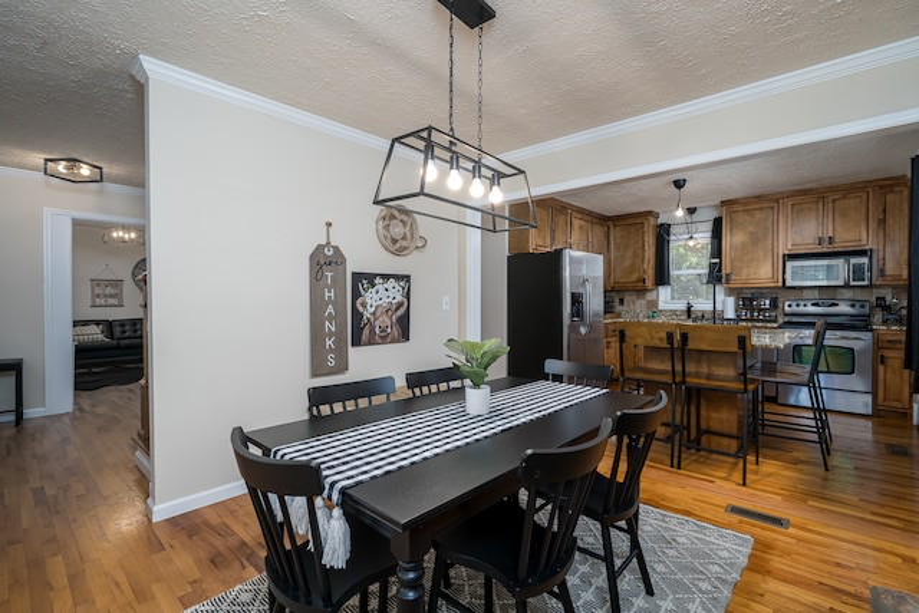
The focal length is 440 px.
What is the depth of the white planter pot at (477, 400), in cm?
193.7
